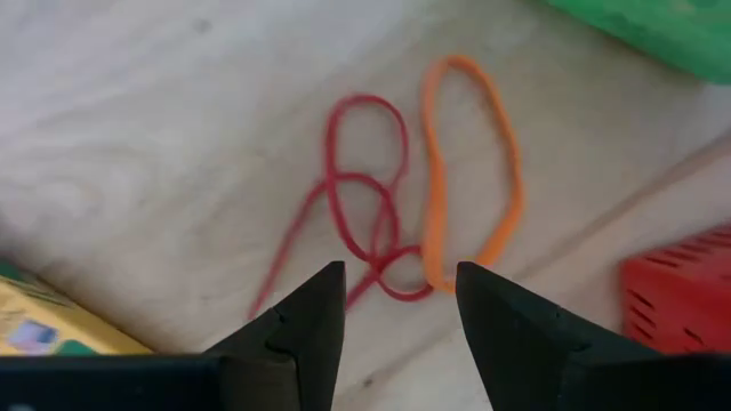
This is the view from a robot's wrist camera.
Where is the yellow packet seen at x=33, y=329 left-right relative to the gripper fingers, and how far? 10.5 cm left
In the wrist-mounted camera's picture, how far above or below the tool's aim does the yellow packet seen at x=33, y=329 appear? 1.2 cm down
